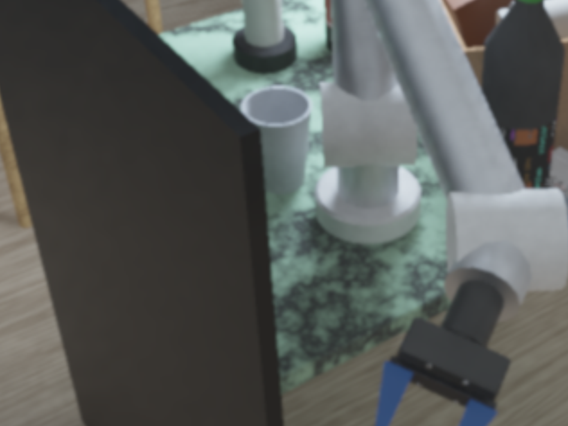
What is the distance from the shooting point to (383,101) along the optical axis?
4.210ft

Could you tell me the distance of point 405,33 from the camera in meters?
1.161

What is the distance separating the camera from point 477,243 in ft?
3.392

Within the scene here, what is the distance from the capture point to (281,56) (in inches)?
64.24

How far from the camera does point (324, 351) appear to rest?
1232 mm

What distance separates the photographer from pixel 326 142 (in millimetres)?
1285
